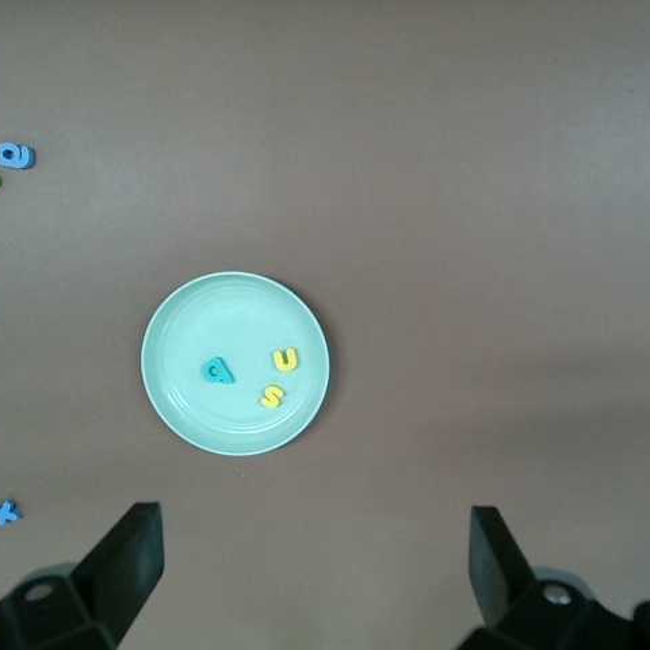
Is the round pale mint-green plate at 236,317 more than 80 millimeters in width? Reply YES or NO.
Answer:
YES
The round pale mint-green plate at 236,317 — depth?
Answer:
56.3 centimeters
